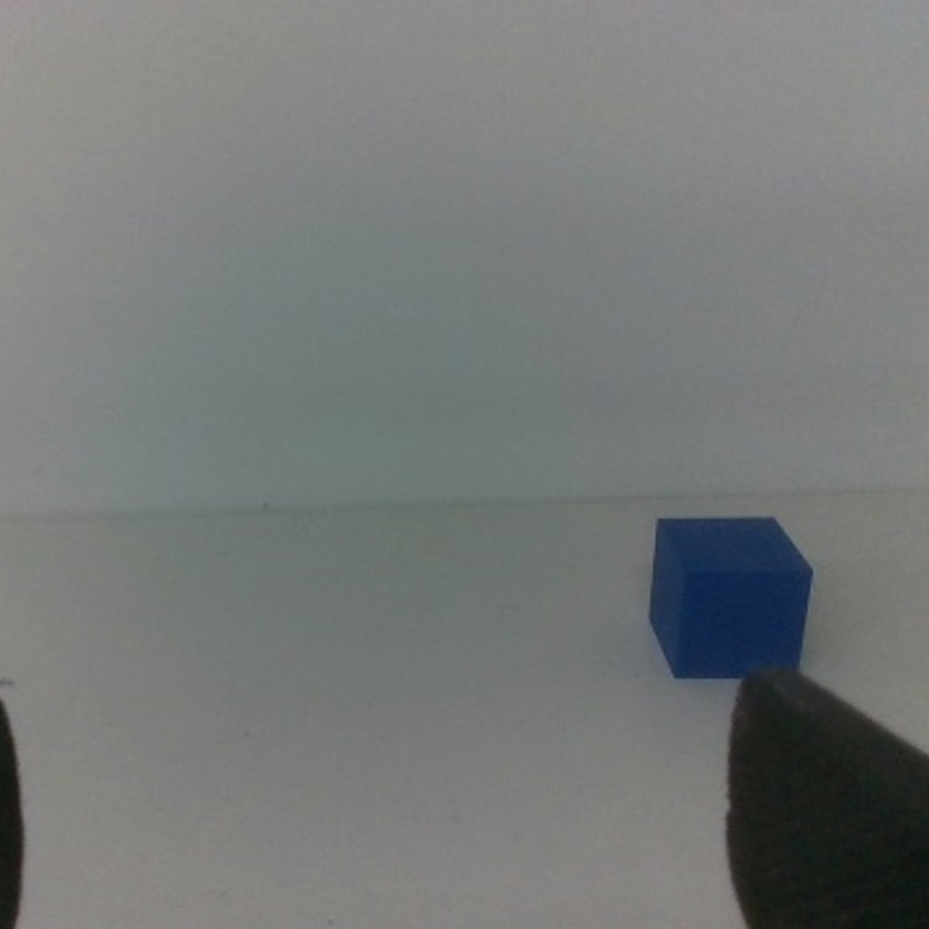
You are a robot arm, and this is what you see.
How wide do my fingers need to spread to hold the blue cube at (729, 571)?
Looks like 60 mm.
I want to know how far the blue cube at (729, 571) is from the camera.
The blue cube at (729, 571) sits about 459 mm away.
